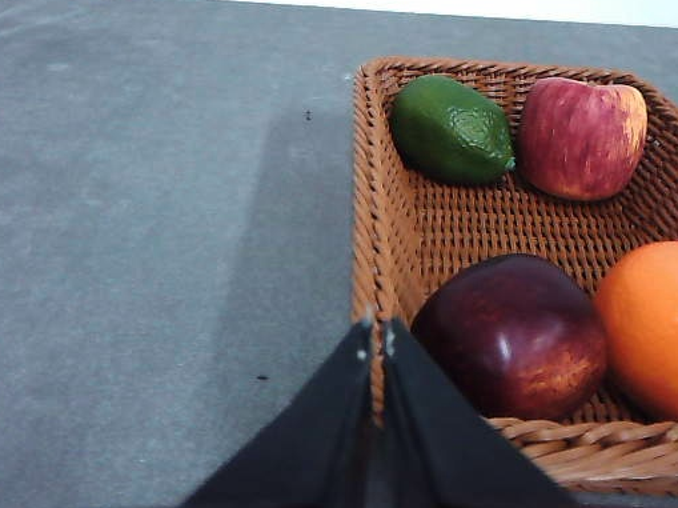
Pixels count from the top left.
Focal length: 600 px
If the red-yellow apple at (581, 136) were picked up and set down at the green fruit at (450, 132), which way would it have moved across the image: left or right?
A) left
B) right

A

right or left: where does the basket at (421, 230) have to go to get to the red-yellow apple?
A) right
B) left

A

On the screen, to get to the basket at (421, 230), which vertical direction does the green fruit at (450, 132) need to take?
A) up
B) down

B

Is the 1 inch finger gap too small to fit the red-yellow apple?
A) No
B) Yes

B

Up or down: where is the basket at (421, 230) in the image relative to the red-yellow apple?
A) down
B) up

A

